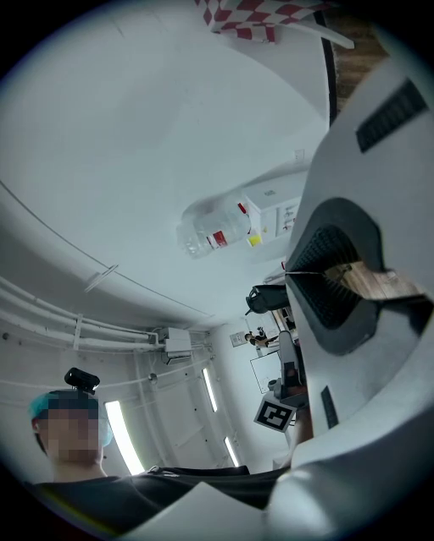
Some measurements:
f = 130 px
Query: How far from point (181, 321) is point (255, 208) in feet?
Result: 10.0
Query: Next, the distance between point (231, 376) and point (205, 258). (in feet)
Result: 14.4
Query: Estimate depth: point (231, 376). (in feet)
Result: 11.6
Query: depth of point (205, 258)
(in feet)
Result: 4.2
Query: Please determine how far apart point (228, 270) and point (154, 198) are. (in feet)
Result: 3.8
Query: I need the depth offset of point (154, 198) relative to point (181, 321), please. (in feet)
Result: -7.5
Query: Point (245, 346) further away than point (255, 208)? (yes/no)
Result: yes
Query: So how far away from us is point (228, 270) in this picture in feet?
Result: 5.3
